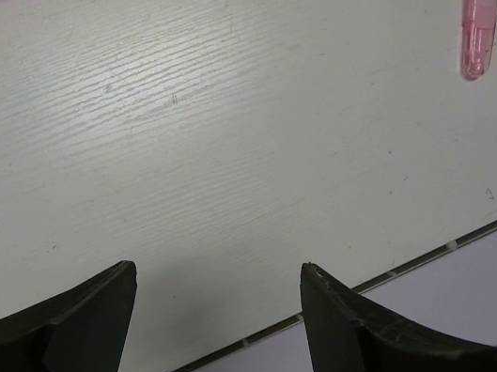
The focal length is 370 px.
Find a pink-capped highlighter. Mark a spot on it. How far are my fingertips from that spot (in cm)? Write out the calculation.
Where the fingertips would meet: pixel (216, 270), depth ≈ 14.9 cm
Pink-capped highlighter: pixel (473, 25), depth ≈ 30.4 cm
Ahead = object depth - fingertip depth = 30.4 - 14.9 = 15.5 cm
Right of the fingertips ≈ 20.9 cm
Down from the fingertips ≈ -18.6 cm
Total distance = √(ahead² + right² + down²) = √(15.5² + 20.9² + (-18.6)²) = 32.0 cm
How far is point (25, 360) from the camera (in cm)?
7.2
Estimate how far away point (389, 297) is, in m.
0.337
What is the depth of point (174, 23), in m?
0.269
